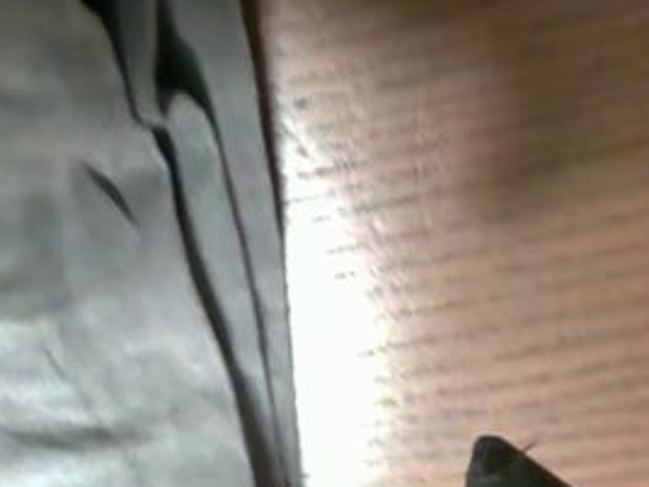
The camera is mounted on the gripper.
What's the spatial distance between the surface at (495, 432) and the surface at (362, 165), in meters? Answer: 0.057 m.
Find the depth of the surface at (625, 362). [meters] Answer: 0.137 m.
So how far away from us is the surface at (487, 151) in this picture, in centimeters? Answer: 11.6 cm.
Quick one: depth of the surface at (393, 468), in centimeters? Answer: 14.8 cm.
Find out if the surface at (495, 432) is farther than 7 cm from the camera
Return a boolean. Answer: True
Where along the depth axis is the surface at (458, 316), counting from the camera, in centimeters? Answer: 13.1 cm.
